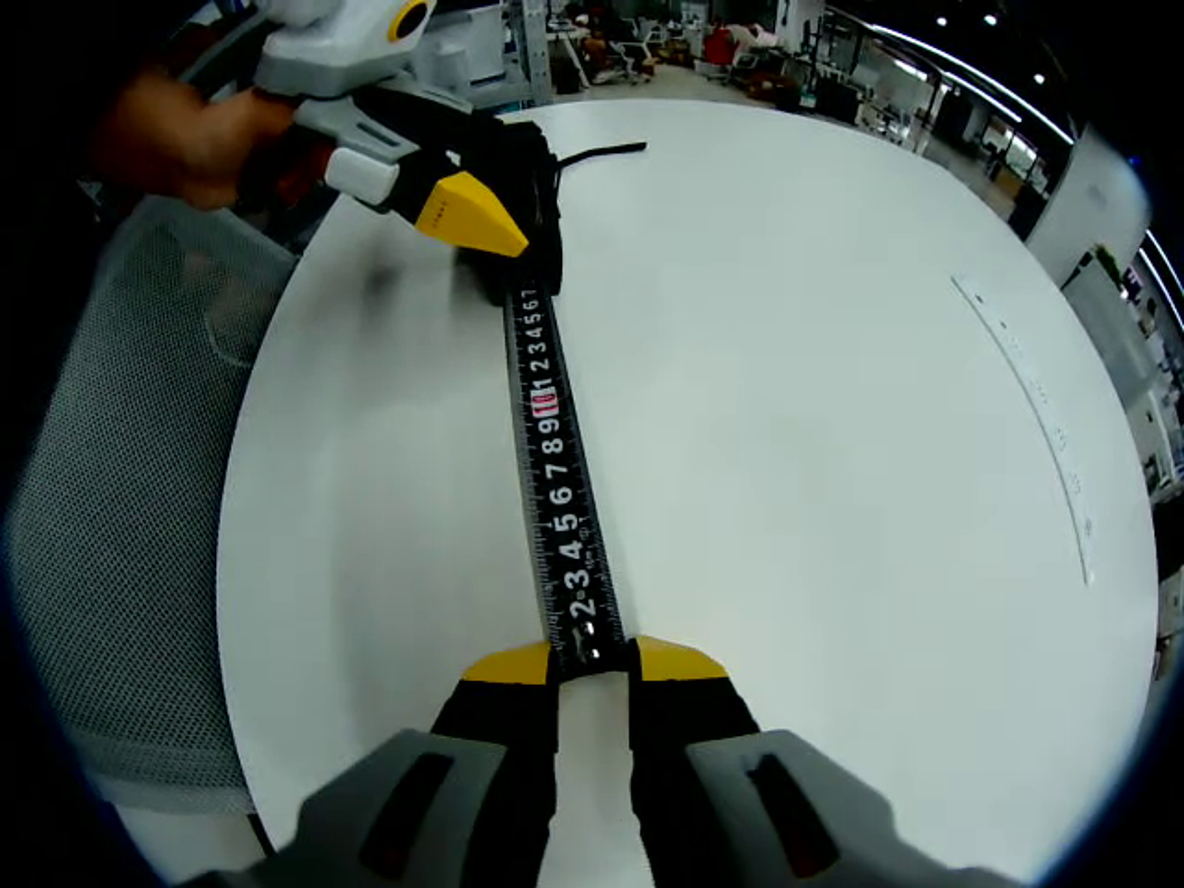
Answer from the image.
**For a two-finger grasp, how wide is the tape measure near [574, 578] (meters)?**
0.02 m

